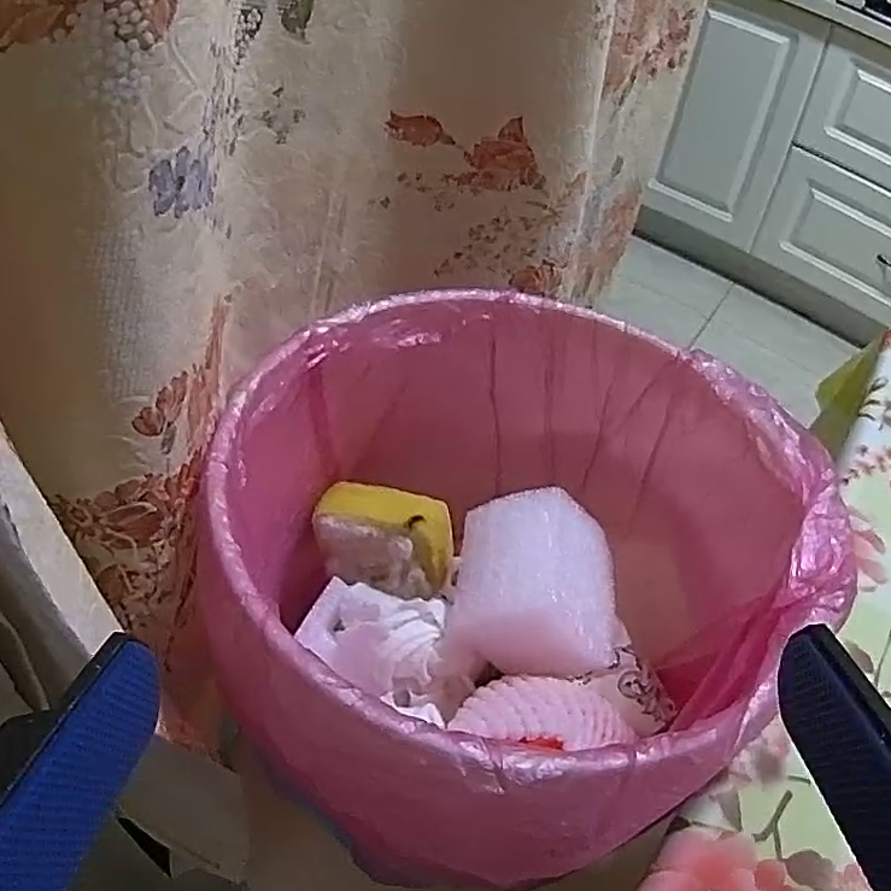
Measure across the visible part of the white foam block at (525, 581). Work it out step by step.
Physical span ≈ 7.1 cm
Edge pixels: (457, 581), (613, 581)
Span in pixels = 613 − 457 = 156 px
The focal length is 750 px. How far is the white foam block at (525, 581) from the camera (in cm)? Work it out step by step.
Depth = focal length × physical span ÷ span in pixels = 750 × 7.1 ÷ 156 = 34.1 cm
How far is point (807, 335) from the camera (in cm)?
173.0
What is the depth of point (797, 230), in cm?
165.9
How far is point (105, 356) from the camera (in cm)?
18.8
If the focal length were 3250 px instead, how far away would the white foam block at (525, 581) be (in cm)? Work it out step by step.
Depth = focal length × physical span ÷ span in pixels = 3250 × 7.1 ÷ 156 = 147.9 cm
